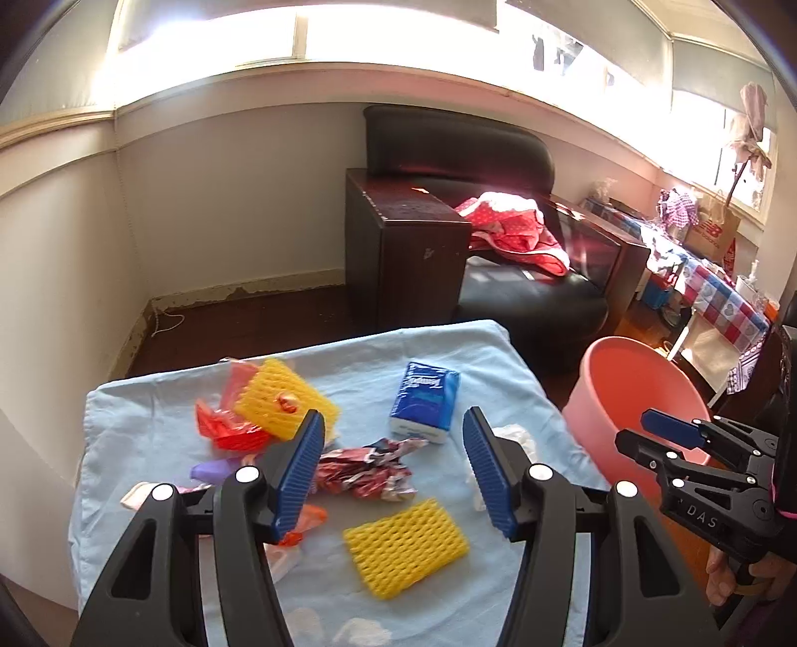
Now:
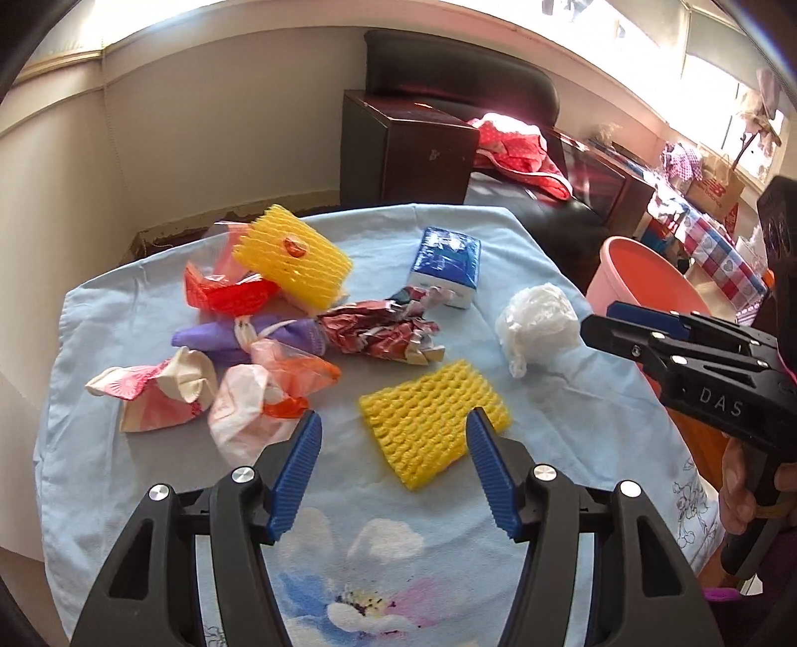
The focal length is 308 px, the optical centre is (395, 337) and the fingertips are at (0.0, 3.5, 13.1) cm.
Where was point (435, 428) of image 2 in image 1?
[402, 558]
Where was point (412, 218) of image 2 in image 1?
[399, 346]
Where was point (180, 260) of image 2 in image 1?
[190, 384]
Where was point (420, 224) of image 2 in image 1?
[406, 352]
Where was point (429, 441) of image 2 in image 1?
[396, 567]
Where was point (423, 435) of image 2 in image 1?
[392, 562]
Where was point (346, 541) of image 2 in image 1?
[332, 631]
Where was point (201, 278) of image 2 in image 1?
[210, 412]
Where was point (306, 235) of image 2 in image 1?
[297, 390]
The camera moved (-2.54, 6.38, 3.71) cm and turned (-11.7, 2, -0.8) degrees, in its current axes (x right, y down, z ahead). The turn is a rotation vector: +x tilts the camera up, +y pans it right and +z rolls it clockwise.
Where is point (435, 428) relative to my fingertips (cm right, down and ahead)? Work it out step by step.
Same point in image 1: (402, 558)
Lens distortion: large, but it mostly cancels out here
Without the rotation = (402, 558) rotated by (11.7, -2, 0.8) degrees = (389, 474)
Disparity in x = 389 - 435 = -46 px
Pixels from centre = 389 - 395 = -6 px
Depth = (focal length * move right - pixels from centre * move ahead) / disparity = (308 * (-2.54) - (-6) * 3.71) / (-46) = (-782.32 - (-22.26)) / (-46) = -760.06 / (-46) = 16.5 cm
Right of the camera = (x - centre x) * depth / focal length = (435 - 395) * 16.5 / 308 = 2.1 cm
Down from the camera = (y - centre y) * depth / focal length = (428 - 337) * 16.5 / 308 = 4.9 cm
Offset = (right, down, depth) - fingertips = (2.1, 4.9, 16.5) - (0.0, 3.5, 13.1) = (2.1, 1.4, 3.4) cm
Is that point where the fingertips would close? no
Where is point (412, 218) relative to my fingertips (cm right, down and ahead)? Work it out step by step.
Same point in image 1: (399, 346)
Lens distortion: too large to triangulate
Depth by eye: about 30.5 cm
Right of the camera: about 1.8 cm
Down from the camera: about -12.5 cm
Offset = (right, down, depth) - fingertips = (1.8, -12.5, 30.5) - (0.0, 3.5, 13.1) = (1.8, -16.0, 17.4) cm
Is that point where the fingertips would close? no
